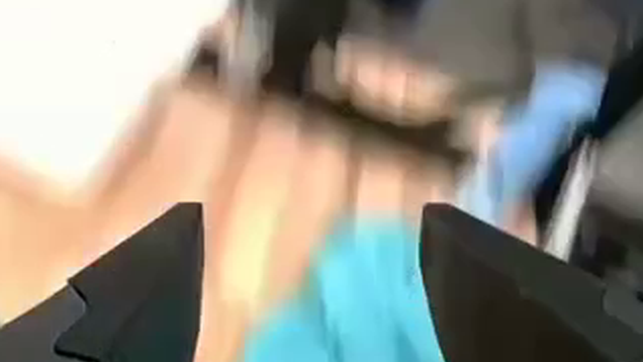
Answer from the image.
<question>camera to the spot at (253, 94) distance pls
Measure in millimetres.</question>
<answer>Approximately 844 mm.</answer>
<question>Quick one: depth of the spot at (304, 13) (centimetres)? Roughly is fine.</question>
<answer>Approximately 74 cm.</answer>
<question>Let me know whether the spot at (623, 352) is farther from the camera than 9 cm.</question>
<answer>No.</answer>
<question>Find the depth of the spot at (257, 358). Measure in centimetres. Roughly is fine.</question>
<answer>Approximately 60 cm.</answer>
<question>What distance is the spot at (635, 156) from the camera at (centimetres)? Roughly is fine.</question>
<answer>Approximately 275 cm.</answer>
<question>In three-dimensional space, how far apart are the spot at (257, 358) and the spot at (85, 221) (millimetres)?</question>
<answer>Approximately 210 mm.</answer>
